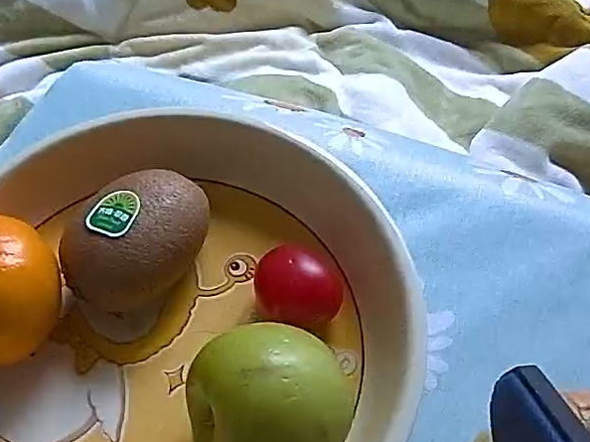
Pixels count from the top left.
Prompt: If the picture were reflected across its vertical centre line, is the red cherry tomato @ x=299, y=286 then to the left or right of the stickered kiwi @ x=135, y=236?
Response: Left

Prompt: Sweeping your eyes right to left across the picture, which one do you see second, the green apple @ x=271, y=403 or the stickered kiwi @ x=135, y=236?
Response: The stickered kiwi

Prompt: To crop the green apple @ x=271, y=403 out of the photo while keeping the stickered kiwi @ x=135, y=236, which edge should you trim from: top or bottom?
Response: Bottom

